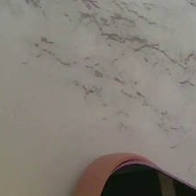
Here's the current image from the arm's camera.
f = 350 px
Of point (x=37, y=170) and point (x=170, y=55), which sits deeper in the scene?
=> point (x=170, y=55)
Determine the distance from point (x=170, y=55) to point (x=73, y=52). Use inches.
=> 1.9
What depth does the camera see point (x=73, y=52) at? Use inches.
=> 4.3
